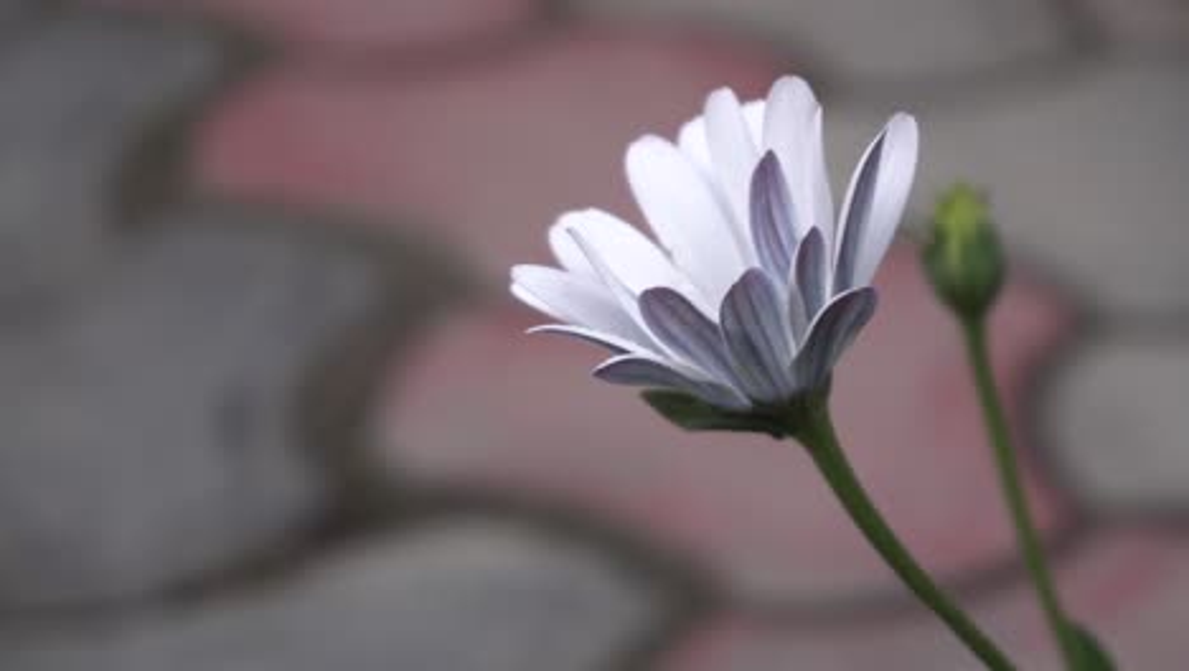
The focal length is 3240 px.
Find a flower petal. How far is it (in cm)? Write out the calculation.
Position in the image: (875, 202)
Opposite edges: (844, 288), (905, 115)
Size in the image = √((905 - 844)² + (288 - 115)²) = 183 px
Real size ≈ 1.9 cm
Depth = focal length · real size / size in the image = 3240 · 1.9 / 183 = 33.6 cm
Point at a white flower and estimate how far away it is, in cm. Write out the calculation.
Position in the image: (730, 255)
Opposite edges: (552, 331), (913, 153)
Size in the image = √((913 - 552)² + (331 - 153)²) = 402 px
Real size ≈ 4.3 cm
Depth = focal length · real size / size in the image = 3240 · 4.3 / 402 = 34.7 cm
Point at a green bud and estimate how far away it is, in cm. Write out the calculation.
Position in the image: (964, 252)
Opposite edges: (956, 184), (971, 316)
Size in the image = √((971 - 956)² + (316 - 184)²) = 133 px
Real size ≈ 1.7 cm
Depth = focal length · real size / size in the image = 3240 · 1.7 / 133 = 41.4 cm
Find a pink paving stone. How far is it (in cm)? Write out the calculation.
Position in the image: (730, 476)
Opposite edges: (384, 430), (1055, 501)
Size in the image = √((1055 - 384)² + (501 - 430)²) = 675 px
Real size ≈ 20.9 cm
Depth = focal length · real size / size in the image = 3240 · 20.9 / 675 = 100.3 cm
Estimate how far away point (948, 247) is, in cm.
42.3
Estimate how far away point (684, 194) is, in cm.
35.7
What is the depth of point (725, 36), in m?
1.258
